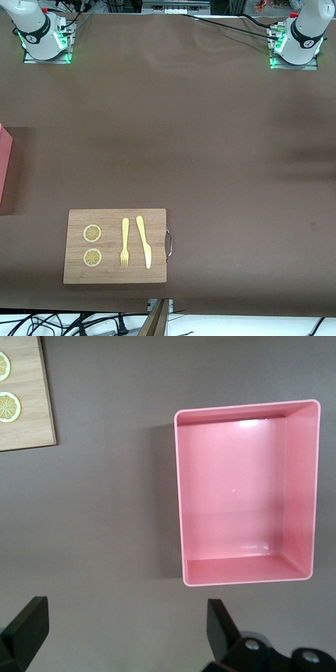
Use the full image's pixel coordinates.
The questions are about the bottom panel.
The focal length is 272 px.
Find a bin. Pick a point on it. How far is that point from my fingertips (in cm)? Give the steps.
Where the fingertips would meet: pixel (130, 603), depth ≈ 16.4 cm
Bin: pixel (237, 504), depth ≈ 58.0 cm
Forward = object depth − fingertip depth = 58.0 − 16.4 = 41.6 cm
Right of the fingertips ≈ 20.3 cm
Down from the fingertips ≈ -6.1 cm
Total distance = √(forward² + right² + down²) = √(41.6² + 20.3² + (-6.1)²) = 46.7 cm
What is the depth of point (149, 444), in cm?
56.2
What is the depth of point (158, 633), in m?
0.65
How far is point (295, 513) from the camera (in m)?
0.54
